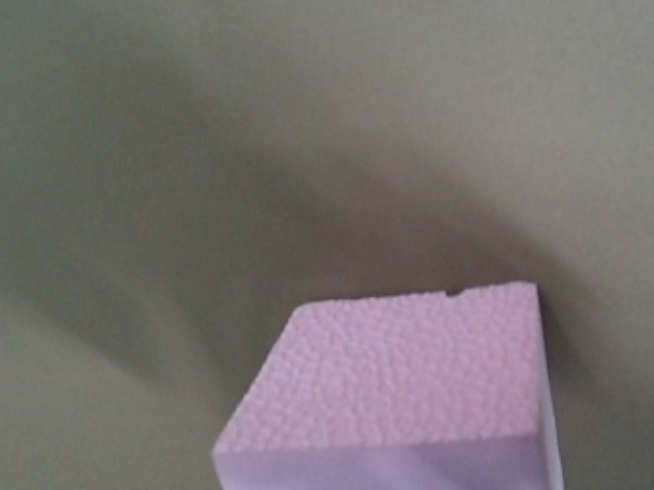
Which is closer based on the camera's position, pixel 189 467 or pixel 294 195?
pixel 294 195

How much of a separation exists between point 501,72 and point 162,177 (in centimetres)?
8.3

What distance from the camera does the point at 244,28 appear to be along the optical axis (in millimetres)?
167

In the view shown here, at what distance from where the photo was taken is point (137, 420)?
22.0cm

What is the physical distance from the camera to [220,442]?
136 millimetres

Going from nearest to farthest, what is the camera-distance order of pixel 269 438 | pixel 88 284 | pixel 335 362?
pixel 269 438 → pixel 335 362 → pixel 88 284

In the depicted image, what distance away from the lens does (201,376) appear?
20.8 cm

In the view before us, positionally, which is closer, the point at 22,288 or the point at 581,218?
the point at 581,218

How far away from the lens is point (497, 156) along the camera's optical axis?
0.534 feet

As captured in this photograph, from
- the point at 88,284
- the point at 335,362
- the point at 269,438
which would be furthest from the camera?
the point at 88,284

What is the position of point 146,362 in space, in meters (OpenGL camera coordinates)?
(-0.047, -0.032, -0.211)

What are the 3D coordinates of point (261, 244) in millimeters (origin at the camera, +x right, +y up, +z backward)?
(-15, 0, -187)

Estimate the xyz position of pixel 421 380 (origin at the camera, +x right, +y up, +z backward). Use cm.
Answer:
(1.8, -2.6, -14.1)

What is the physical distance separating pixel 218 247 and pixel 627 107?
0.101 m

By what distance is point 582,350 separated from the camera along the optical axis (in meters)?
0.175

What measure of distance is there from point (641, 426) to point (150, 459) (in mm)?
137

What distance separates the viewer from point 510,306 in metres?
0.163

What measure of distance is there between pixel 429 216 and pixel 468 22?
0.145ft

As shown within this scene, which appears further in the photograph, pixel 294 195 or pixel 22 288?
pixel 22 288

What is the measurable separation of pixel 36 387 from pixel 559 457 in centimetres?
14.5

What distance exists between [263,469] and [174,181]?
80mm

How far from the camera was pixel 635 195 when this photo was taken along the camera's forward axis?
0.157 meters

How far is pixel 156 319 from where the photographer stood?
0.204 meters
